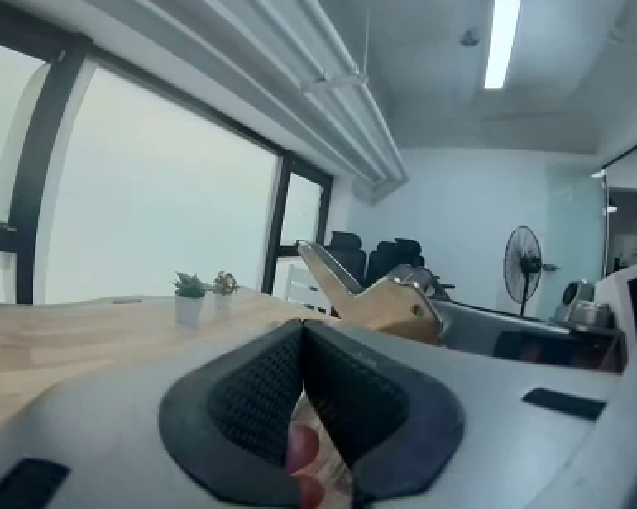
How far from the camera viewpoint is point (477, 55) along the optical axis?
6.419 ft

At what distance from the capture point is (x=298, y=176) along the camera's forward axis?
226.7cm

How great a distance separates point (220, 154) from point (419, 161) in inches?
109.74

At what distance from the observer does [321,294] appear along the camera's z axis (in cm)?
171.2

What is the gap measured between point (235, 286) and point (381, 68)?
3097 mm

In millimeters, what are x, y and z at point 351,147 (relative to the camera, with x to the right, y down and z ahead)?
(354, -1074, 2371)

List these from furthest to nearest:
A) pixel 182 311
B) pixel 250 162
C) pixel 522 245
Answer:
pixel 522 245
pixel 250 162
pixel 182 311

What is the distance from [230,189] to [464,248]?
2.847 meters

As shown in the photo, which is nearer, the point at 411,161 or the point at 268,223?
the point at 268,223

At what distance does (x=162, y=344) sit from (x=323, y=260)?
0.685 m

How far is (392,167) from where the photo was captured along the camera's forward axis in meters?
2.838

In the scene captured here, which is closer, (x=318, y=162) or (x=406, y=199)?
(x=318, y=162)

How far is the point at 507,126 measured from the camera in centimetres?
265.9

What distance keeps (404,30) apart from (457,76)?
1.045 meters

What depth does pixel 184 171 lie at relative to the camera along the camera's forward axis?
1290 mm

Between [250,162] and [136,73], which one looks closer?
[136,73]

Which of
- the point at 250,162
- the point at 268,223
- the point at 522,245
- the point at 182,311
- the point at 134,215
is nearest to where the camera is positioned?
the point at 182,311

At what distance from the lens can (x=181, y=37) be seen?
726mm

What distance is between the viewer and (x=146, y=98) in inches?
37.64

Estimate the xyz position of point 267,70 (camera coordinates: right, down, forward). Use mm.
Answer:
(-286, -1062, 1168)

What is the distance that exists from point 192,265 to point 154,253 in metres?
0.287

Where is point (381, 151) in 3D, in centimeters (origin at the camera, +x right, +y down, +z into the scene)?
(66.0, -103.2, 236.4)

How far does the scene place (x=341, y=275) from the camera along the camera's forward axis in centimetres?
19.2
